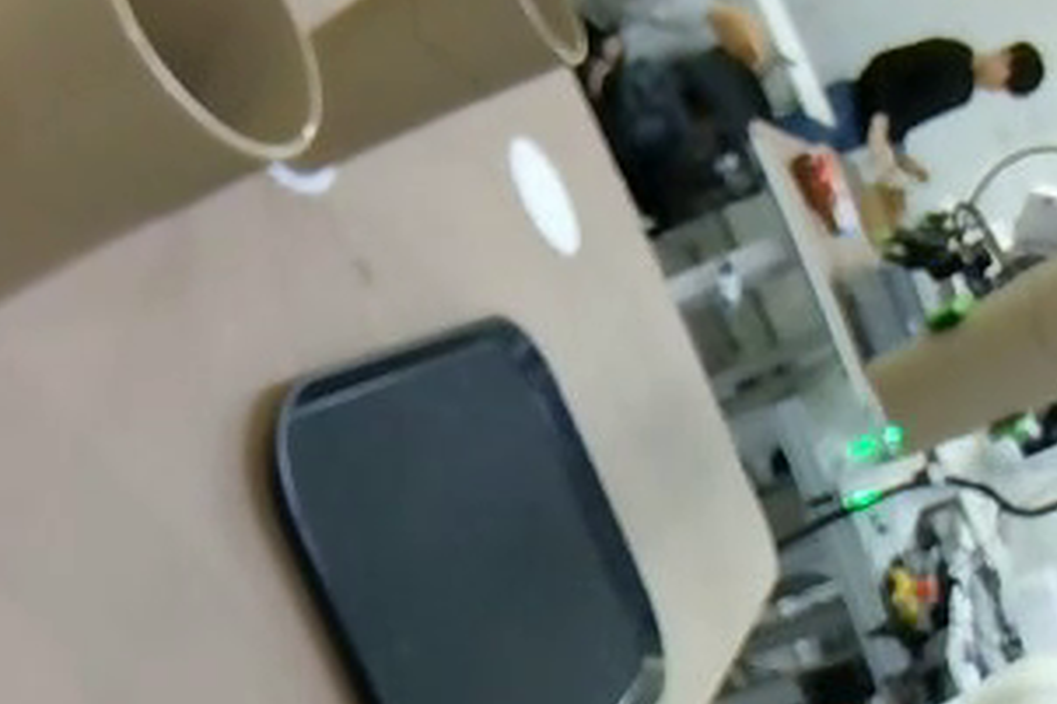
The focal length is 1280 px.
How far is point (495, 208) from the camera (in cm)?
87.7
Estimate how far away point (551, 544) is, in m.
0.758
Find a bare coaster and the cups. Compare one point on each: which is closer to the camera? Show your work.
Bare coaster: pixel (544, 194), depth: about 98.1 cm
Cups: pixel (40, 106), depth: about 27.9 cm
Depths: 27.9 < 98.1
Closer: cups
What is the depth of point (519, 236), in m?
0.897
